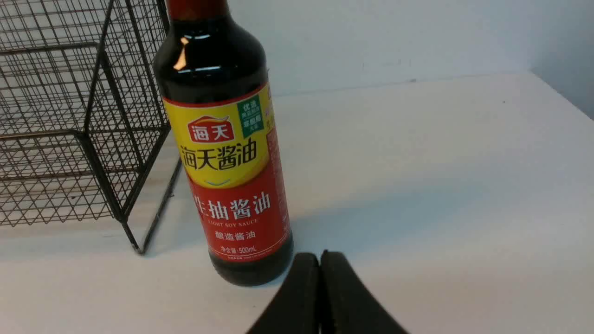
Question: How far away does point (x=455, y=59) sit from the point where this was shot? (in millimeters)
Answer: 577 millimeters.

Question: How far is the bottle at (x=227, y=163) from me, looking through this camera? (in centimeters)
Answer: 24.3 centimeters.

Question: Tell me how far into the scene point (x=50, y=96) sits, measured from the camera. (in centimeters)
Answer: 56.8 centimeters.

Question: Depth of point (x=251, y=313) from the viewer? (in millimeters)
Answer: 304 millimeters.

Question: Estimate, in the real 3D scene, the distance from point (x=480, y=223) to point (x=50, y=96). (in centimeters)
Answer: 55.3 centimeters.

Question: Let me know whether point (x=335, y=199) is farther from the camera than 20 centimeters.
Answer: Yep.

